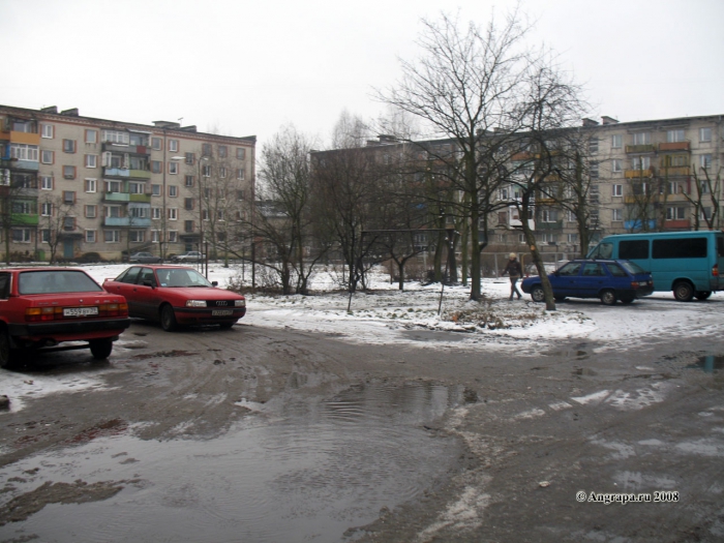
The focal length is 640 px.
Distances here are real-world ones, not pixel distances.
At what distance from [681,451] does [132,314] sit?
13183 mm

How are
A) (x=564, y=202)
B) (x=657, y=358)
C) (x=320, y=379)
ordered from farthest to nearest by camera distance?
1. (x=564, y=202)
2. (x=657, y=358)
3. (x=320, y=379)

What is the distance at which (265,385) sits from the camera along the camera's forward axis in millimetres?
8727

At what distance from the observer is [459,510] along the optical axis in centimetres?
434

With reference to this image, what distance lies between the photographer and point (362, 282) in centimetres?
2677

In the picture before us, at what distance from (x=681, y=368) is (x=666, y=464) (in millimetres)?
5343

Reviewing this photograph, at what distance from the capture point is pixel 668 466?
17.3ft

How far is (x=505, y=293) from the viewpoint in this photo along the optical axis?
89.6 ft

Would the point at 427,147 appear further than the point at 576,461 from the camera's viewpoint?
Yes

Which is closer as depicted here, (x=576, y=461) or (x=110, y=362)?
(x=576, y=461)

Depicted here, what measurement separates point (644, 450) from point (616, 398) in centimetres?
228

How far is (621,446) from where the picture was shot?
5867 mm

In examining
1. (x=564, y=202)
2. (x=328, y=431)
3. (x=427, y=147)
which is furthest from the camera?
(x=427, y=147)

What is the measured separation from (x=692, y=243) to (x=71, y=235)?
64332mm

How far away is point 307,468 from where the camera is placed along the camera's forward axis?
17.5 feet

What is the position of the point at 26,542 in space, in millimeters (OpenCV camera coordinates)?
(-2046, 1652, 3896)

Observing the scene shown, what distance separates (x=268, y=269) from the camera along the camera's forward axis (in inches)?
1040

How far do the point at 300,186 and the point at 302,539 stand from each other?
22.6 meters

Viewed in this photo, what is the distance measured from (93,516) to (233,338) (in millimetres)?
9259

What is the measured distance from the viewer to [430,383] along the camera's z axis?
8.93 m

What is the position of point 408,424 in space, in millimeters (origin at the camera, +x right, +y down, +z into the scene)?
(483, 1607, 6711)

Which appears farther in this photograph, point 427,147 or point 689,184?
point 689,184

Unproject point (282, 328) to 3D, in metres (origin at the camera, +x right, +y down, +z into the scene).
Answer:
(-1.93, 1.38, 15.56)
